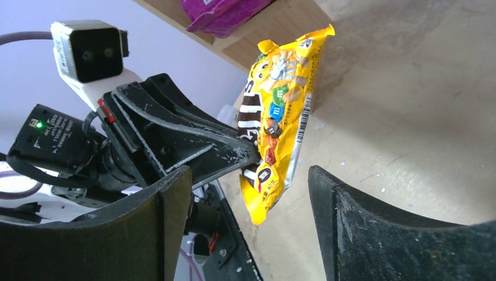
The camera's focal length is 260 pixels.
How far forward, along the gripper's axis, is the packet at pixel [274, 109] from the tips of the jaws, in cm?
3.4 centimetres.
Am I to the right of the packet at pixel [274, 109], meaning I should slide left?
No.
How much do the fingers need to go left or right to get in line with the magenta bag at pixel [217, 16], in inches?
Left by 1.2 inches.
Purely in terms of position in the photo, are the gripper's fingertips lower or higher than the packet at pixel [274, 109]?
Lower.
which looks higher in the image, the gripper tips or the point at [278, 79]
The point at [278, 79].
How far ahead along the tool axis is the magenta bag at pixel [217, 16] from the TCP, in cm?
16.4 centimetres.
